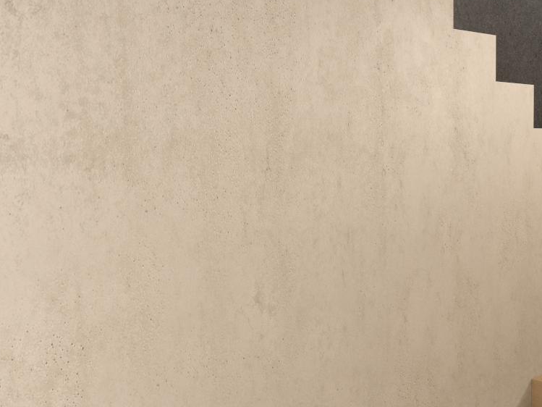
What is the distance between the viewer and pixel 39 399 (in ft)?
5.30

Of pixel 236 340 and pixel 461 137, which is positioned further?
pixel 461 137

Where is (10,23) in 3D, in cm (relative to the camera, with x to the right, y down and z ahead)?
(-63, -43, 156)

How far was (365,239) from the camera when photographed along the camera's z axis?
2217 millimetres

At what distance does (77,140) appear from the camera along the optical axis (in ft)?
5.43

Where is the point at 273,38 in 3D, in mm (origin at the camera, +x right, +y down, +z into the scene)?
(7, -507, 1983)

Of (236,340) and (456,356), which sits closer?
(236,340)

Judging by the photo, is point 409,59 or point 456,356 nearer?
point 409,59

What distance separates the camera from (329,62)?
2.11 m

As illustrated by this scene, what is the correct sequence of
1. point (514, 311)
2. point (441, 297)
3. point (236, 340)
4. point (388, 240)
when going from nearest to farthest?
point (236, 340) → point (388, 240) → point (441, 297) → point (514, 311)

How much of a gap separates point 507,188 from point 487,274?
37 cm

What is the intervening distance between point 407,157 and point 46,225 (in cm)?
129

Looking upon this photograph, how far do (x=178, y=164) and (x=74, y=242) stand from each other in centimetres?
36

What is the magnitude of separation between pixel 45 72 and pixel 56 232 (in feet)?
1.32

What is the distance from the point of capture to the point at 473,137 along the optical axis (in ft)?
8.25

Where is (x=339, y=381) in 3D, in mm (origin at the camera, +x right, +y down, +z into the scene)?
(234, 605, 2171)

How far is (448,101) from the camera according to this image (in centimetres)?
243

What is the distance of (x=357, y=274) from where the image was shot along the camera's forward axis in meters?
2.20

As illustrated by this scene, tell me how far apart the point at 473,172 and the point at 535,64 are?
74.4 inches

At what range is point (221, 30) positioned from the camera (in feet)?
6.18

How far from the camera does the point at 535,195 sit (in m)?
2.75

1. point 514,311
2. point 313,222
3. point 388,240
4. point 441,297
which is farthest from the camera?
point 514,311

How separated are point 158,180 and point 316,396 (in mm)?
907
